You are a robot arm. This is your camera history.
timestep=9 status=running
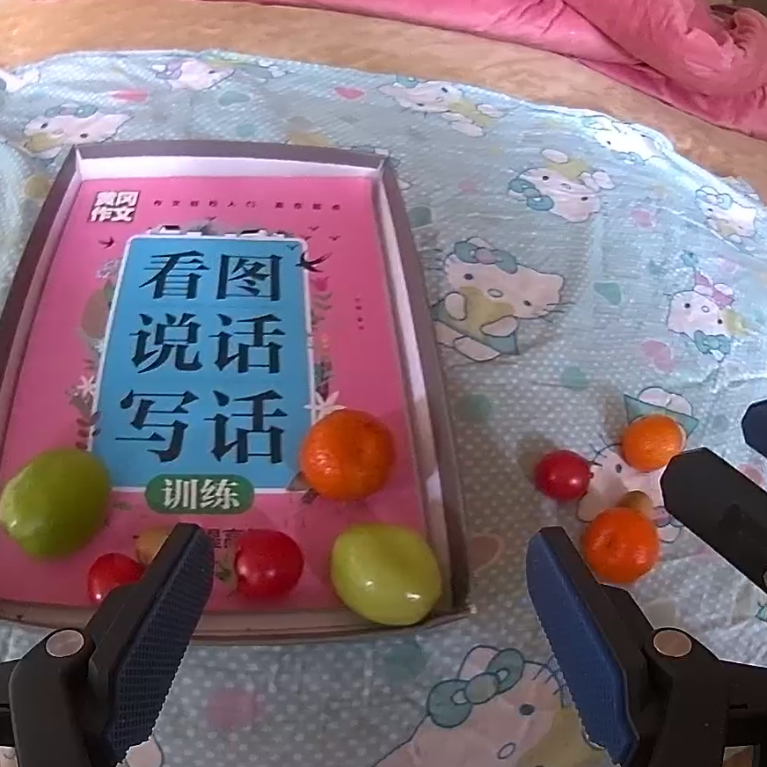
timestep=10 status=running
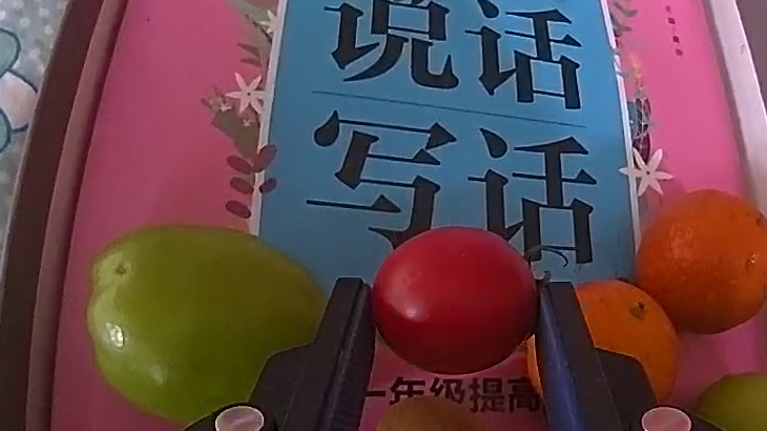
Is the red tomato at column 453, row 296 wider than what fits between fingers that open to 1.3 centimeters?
yes

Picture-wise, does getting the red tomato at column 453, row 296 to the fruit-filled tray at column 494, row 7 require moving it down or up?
up

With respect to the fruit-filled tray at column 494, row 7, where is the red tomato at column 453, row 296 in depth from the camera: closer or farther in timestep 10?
closer

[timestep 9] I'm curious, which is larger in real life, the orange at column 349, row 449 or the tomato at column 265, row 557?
the orange

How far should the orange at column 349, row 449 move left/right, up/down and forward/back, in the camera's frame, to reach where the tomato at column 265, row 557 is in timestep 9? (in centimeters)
3.2 centimeters left; 4.1 centimeters down; 2.7 centimeters back

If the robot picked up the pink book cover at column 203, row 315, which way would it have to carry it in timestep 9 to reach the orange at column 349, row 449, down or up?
down

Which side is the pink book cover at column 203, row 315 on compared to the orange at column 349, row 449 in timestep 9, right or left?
left

